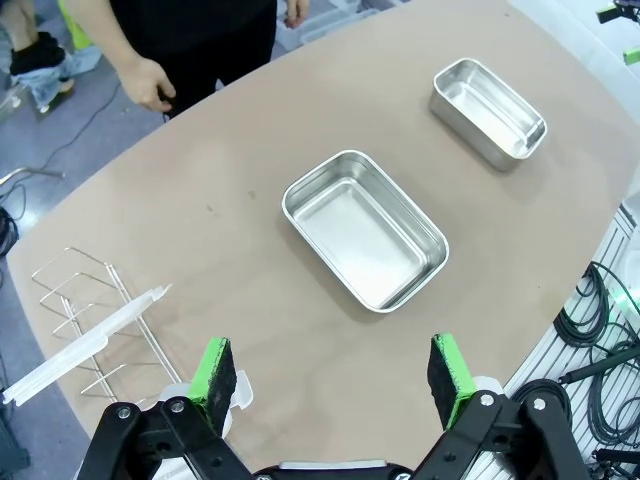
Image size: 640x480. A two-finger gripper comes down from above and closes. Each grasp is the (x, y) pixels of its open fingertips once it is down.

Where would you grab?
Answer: [[378, 212], [405, 188]]

